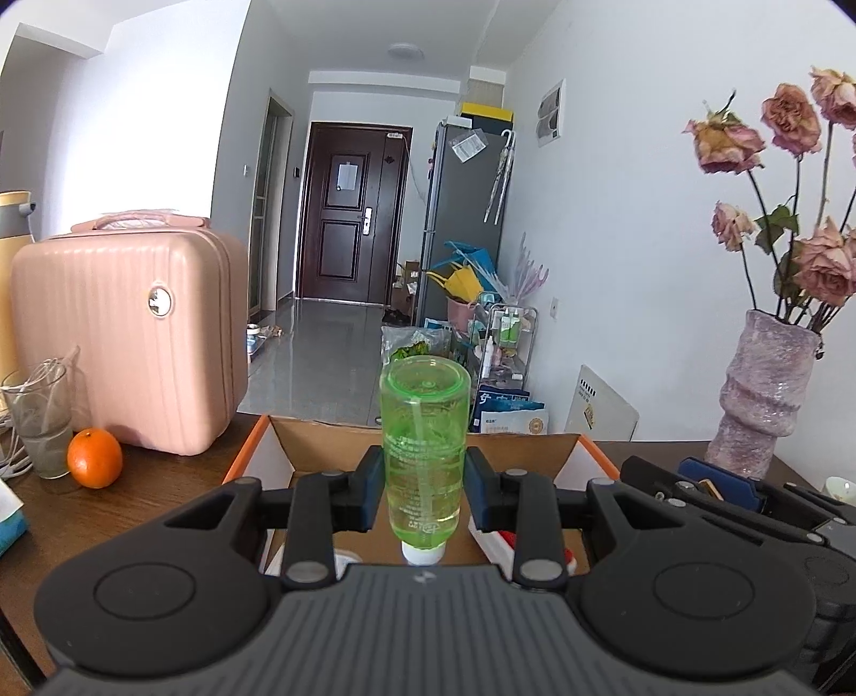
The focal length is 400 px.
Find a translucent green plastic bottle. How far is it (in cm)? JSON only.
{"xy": [425, 428], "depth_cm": 11.9}
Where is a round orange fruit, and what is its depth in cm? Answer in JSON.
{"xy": [94, 459], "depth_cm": 27.1}
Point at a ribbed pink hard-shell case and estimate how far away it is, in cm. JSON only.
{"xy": [128, 326], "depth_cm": 30.1}
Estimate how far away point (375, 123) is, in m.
3.92
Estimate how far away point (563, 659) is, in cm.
3.9
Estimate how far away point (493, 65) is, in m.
2.79
